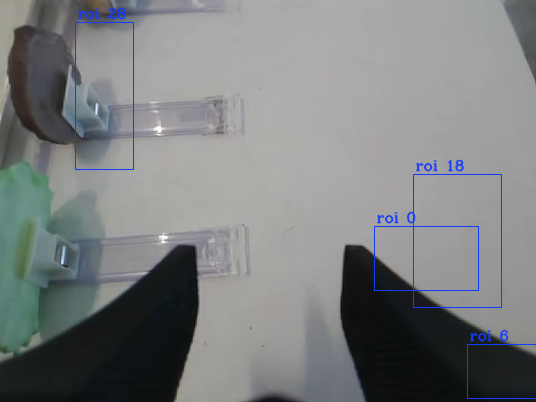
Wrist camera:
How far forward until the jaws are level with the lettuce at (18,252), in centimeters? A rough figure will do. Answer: 13 cm or so.
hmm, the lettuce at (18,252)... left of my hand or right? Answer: For the lettuce at (18,252), it's left.
